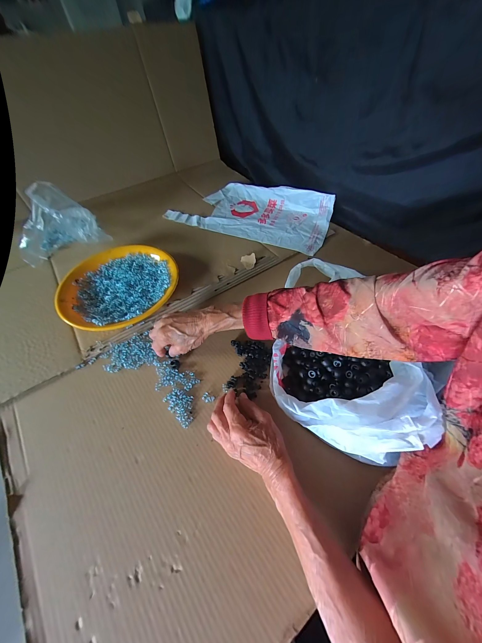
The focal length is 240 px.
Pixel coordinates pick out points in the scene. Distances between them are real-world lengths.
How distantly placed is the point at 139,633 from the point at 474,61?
3.134 ft

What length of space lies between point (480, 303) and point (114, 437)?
475mm

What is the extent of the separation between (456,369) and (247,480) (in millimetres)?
284

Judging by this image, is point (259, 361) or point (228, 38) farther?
point (228, 38)

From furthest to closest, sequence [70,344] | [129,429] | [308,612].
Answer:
[70,344] > [129,429] > [308,612]

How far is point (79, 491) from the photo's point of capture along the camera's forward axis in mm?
322

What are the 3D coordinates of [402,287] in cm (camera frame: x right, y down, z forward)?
(17.4, -3.7, 25.5)

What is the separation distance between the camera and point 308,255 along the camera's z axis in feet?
1.982

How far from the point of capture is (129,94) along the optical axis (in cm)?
73.3

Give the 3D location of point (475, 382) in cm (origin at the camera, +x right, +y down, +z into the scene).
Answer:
(22.3, 5.8, 22.5)

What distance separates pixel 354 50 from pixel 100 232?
718 mm

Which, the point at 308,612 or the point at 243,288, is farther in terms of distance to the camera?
the point at 243,288

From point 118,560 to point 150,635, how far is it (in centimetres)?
7.6

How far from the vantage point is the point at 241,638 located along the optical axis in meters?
0.245

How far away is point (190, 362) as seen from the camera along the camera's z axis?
1.426 ft

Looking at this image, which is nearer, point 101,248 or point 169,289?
point 169,289

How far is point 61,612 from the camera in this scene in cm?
25.9

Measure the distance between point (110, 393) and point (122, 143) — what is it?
944 mm

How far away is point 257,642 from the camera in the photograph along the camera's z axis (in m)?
0.243

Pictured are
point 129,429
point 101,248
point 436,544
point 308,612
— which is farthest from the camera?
point 101,248

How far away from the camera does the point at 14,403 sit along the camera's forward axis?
393 mm

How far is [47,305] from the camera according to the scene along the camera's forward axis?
515mm

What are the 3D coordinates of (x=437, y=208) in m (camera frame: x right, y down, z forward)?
(0.414, -0.237, 0.497)
